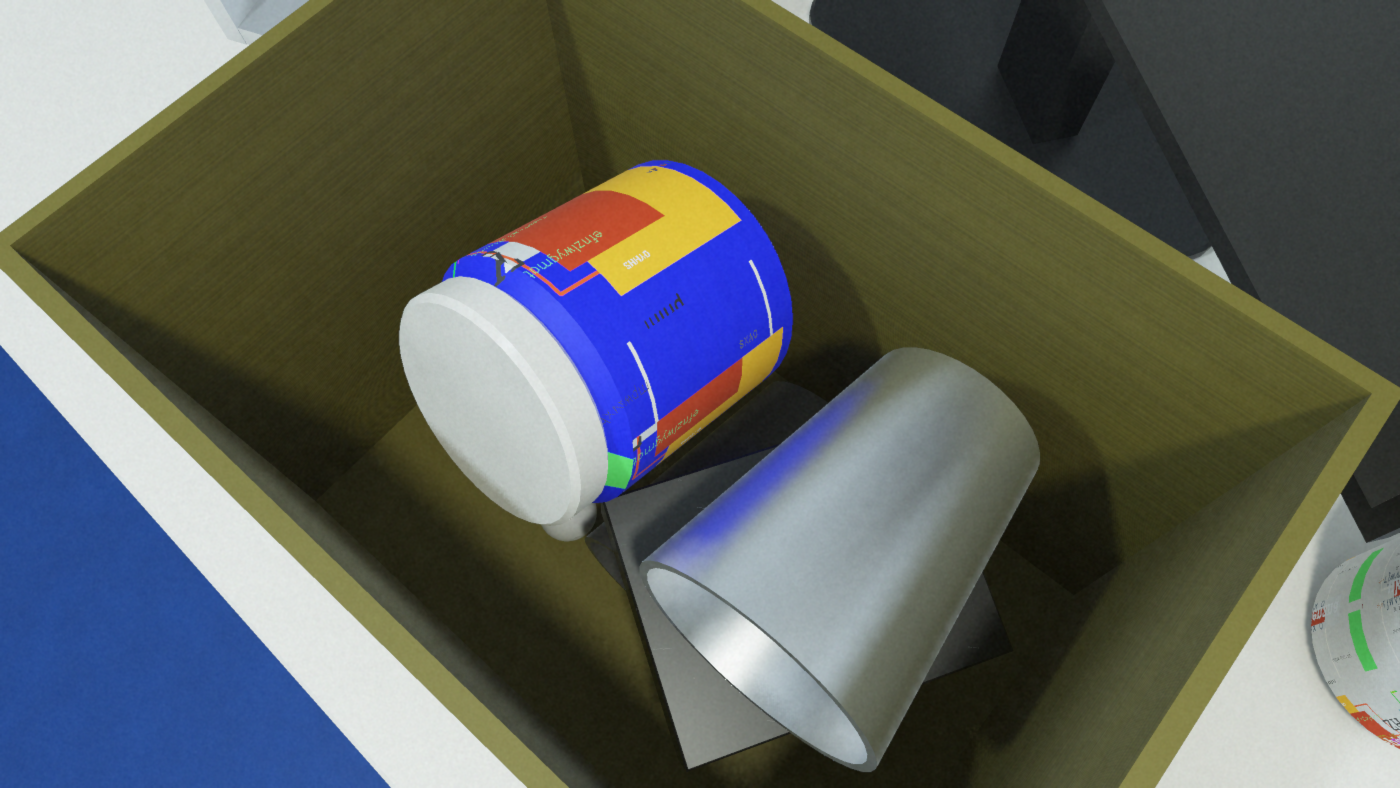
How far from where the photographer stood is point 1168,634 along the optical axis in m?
0.250

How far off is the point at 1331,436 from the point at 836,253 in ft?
0.555

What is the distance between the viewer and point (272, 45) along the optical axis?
11.29 inches

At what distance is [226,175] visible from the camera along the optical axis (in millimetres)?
302

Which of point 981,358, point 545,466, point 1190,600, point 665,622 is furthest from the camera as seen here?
point 981,358

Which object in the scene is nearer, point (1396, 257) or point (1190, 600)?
point (1190, 600)

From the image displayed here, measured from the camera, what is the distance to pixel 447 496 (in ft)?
1.503

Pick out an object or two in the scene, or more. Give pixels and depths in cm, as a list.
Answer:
- jar [597, 339]: 27.6 cm

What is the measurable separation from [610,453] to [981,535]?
10.7 cm

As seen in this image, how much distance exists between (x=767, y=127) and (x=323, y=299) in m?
0.178

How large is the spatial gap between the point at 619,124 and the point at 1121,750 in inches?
11.49

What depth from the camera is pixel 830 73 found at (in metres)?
0.288

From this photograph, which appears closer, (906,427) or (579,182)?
(906,427)

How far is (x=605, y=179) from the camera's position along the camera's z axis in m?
0.452

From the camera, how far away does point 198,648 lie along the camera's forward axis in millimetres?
1363

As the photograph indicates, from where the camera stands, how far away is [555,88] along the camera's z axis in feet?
1.340

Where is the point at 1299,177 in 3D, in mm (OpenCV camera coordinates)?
(196, -71, 324)

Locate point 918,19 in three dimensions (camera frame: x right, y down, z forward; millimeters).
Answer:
(124, -213, 563)
